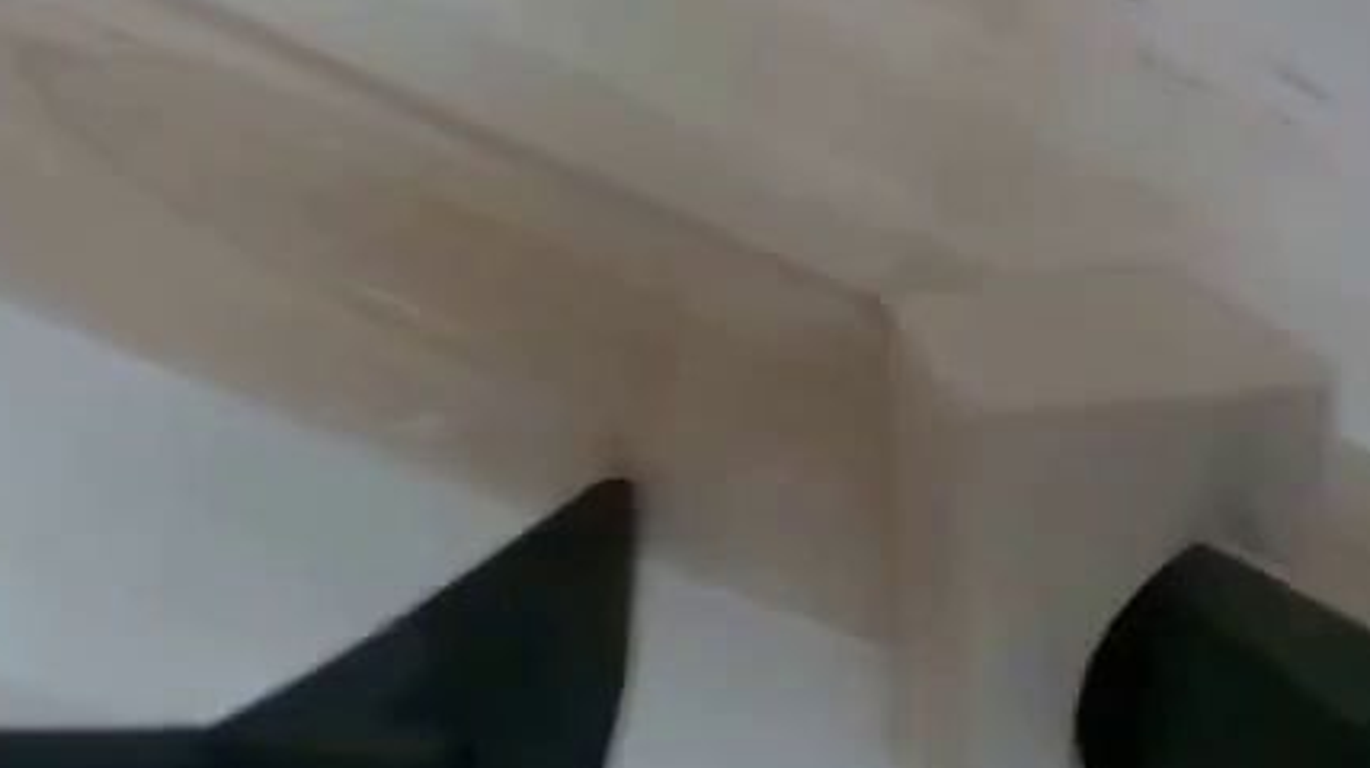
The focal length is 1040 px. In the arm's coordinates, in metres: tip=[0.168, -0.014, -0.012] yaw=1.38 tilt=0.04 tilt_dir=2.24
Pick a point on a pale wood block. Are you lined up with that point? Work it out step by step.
Pale wood block: pixel (1083, 510)
Going straight down, the gripper lands at: (839, 498)
Error right in the picture ~ 0.015 m
Error up in the picture ~ 0.015 m
Picture right, in the arm's axes = (cos(yaw), sin(yaw)) = (cos(1.38), sin(1.38)) = (0.190, 0.982)
Picture up, in the arm's axes = (-sin(yaw), cos(yaw)) = (-0.982, 0.190)
Move = error right * picture right + error up * picture up = 0.015 * (0.190, 0.982) + 0.015 * (-0.982, 0.190) = (-0.012, 0.018) m
New position = tip + move = (0.168, -0.014) + (-0.012, 0.018) = (0.156, 0.004) m
Length of the move = sqrt((-0.012)**2 + 0.018**2) = 0.022 m
Lined up (within 0.02 m)? 0.022 >= 0.02, so no
